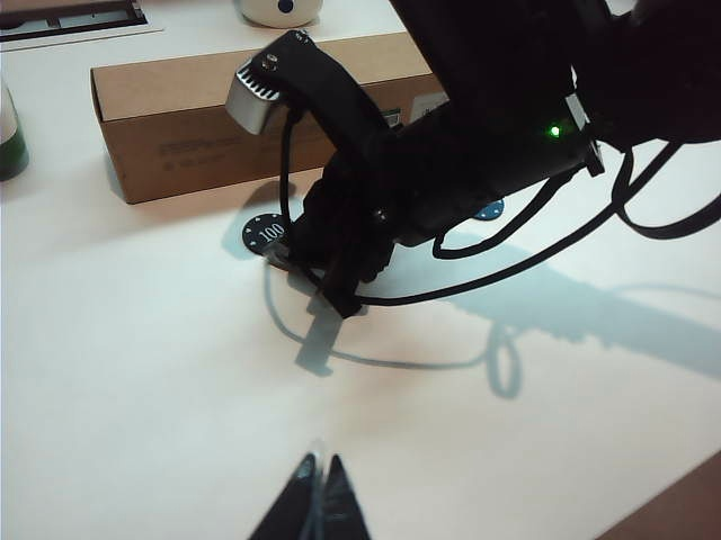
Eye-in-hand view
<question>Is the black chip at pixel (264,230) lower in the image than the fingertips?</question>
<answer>No.</answer>
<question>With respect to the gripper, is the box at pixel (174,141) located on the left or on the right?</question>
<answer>The box at pixel (174,141)? left.</answer>
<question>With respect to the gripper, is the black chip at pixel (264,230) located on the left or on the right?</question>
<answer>The black chip at pixel (264,230)? left.</answer>
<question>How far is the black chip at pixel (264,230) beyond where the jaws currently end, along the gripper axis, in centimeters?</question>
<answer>The black chip at pixel (264,230): 26.0 cm.</answer>
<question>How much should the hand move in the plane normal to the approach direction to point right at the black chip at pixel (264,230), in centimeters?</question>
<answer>It's 6.7 cm left and 6.8 cm down.</answer>
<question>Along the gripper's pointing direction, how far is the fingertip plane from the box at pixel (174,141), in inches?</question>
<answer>10.6 in.</answer>
